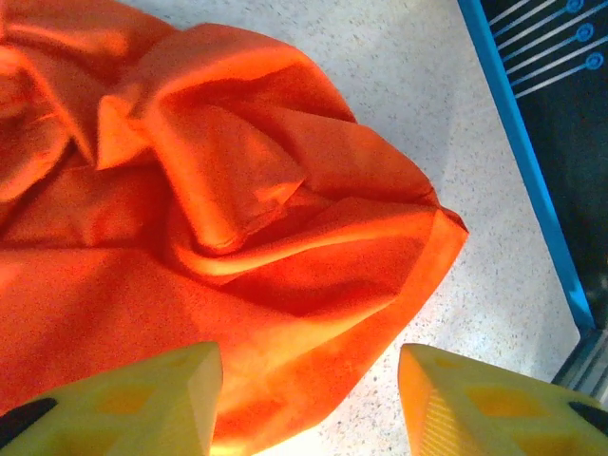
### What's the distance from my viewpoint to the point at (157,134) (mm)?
~154 mm.

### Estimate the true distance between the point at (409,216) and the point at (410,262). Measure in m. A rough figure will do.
~0.03 m.

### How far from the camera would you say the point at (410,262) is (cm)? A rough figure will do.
~27 cm.

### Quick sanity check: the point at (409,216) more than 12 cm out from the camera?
Yes.

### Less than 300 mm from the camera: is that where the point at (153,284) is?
Yes.

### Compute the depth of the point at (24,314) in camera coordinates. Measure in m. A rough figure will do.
~0.16 m.

